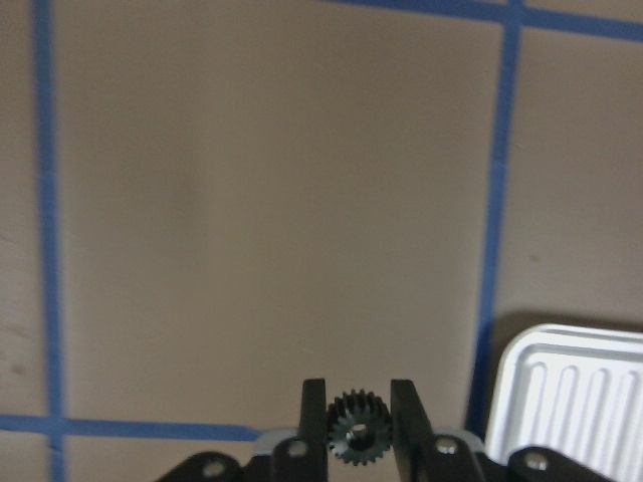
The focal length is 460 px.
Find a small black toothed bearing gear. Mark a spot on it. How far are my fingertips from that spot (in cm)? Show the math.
Where the fingertips would meet: at (359, 412), depth ≈ 16.0 cm
Small black toothed bearing gear: at (360, 431), depth ≈ 14.5 cm
Forward = object depth − fingertip depth = 14.5 − 16.0 = -1.5 cm
Right of the fingertips ≈ -0.1 cm
Down from the fingertips ≈ 0.1 cm
Total distance = √(forward² + right² + down²) = √((-1.5)² + (-0.1)² + 0.1²) = 1.5 cm
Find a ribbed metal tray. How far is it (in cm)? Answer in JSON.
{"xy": [568, 394], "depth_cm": 26.7}
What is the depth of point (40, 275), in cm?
23.5
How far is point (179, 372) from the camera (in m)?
0.25
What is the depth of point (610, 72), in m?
0.24
